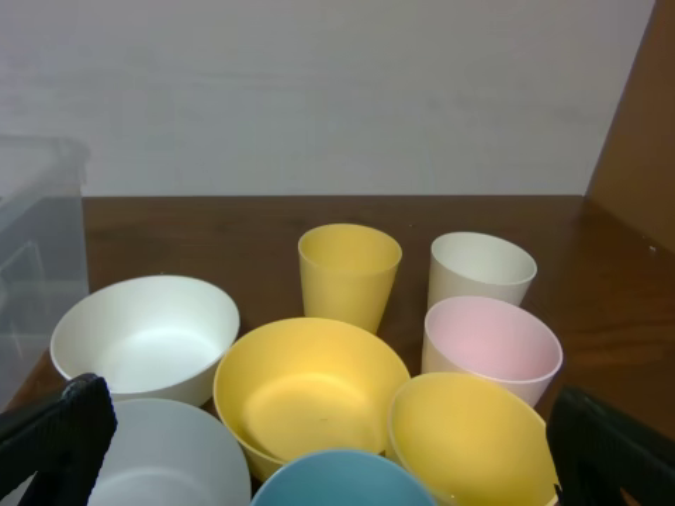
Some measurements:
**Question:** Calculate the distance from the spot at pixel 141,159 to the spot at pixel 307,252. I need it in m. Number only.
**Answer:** 0.334

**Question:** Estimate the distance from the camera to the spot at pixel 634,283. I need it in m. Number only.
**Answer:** 0.504

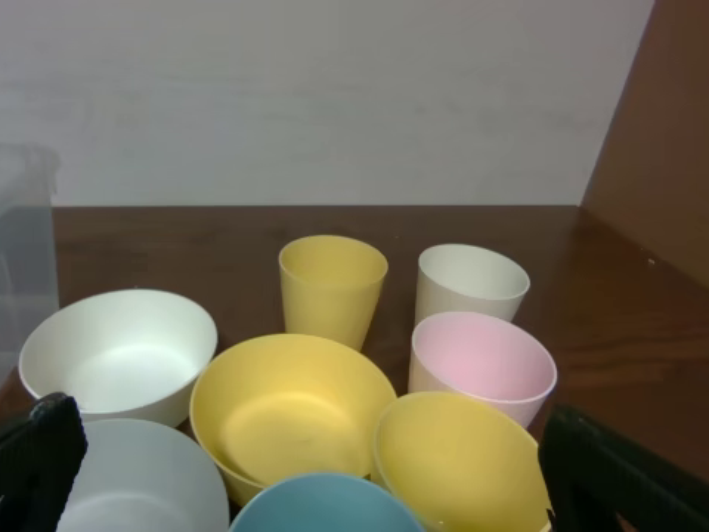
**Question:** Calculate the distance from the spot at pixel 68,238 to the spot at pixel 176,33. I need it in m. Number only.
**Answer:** 0.251

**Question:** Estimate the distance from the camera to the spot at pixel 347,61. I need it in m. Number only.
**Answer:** 0.561

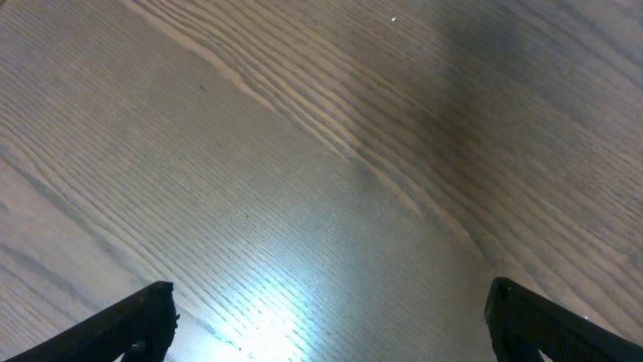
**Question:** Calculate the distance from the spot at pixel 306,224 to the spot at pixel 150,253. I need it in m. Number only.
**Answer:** 0.143

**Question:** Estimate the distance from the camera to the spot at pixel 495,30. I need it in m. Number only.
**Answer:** 0.284

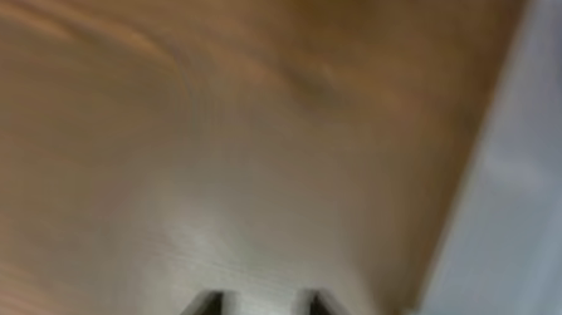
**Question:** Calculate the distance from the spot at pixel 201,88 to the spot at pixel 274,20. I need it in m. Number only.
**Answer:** 0.056

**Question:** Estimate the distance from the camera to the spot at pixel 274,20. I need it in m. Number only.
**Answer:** 0.231

